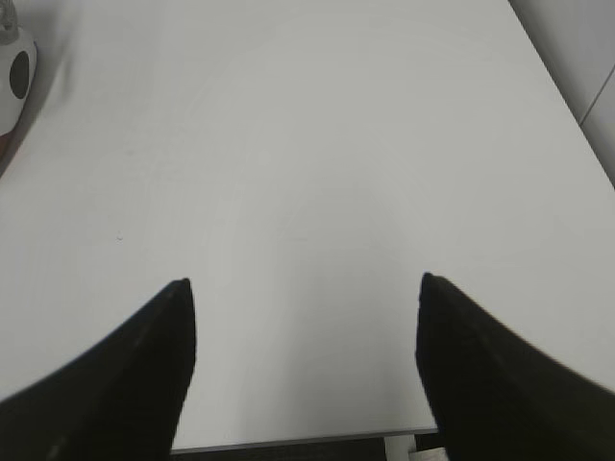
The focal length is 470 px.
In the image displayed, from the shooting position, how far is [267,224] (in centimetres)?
39.5

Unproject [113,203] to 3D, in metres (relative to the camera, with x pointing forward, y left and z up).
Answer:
(0.412, 0.170, 0.009)

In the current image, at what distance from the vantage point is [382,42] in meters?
0.531

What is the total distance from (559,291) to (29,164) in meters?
0.464

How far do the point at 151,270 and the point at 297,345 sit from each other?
0.431ft

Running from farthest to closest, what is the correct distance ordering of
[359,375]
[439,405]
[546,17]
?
[546,17]
[359,375]
[439,405]

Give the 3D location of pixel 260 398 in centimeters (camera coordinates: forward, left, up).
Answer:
(31.7, 3.3, -12.4)

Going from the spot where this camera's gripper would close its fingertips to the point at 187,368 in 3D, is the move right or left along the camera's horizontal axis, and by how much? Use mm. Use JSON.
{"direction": "left", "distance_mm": 28}

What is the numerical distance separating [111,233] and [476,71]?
39.2 centimetres

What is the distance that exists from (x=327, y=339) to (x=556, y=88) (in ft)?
1.151

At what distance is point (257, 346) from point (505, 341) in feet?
0.885

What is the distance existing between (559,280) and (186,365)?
1.083ft

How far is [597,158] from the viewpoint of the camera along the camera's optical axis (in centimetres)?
46.4

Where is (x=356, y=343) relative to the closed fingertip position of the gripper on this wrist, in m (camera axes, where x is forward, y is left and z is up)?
(0.215, -0.034, -0.067)

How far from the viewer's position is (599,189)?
0.408 meters

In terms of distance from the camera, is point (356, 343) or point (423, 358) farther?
point (356, 343)

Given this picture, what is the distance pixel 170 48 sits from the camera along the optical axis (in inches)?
21.02

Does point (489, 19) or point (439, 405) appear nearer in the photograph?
point (439, 405)

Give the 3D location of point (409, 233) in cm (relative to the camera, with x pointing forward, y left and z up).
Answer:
(38.6, -8.2, -1.7)

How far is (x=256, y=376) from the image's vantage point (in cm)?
32.5

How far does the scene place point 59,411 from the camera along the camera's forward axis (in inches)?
2.62

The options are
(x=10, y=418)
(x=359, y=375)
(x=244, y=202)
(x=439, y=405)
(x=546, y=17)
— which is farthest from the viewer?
(x=546, y=17)

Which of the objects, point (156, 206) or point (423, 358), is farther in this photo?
point (156, 206)

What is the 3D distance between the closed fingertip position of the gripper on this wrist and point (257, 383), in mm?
223

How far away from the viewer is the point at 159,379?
0.311 feet

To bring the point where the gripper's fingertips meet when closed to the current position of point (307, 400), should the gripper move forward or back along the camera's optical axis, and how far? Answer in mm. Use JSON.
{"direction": "forward", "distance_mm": 194}

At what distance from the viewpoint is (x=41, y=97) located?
1.609ft
